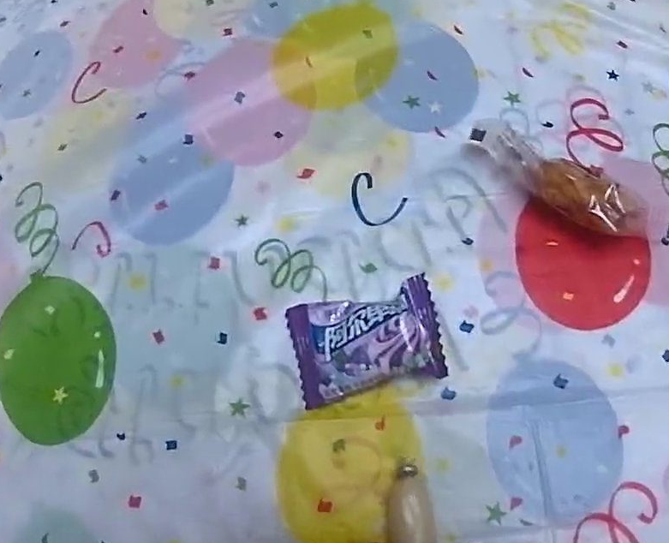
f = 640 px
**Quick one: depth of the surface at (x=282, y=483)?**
Approximately 16.6 cm

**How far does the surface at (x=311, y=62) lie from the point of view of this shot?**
Approximately 21.7 cm

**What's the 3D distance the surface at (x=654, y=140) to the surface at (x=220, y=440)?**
Approximately 17.0 cm

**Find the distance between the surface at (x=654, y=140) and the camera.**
Approximately 19.6 cm

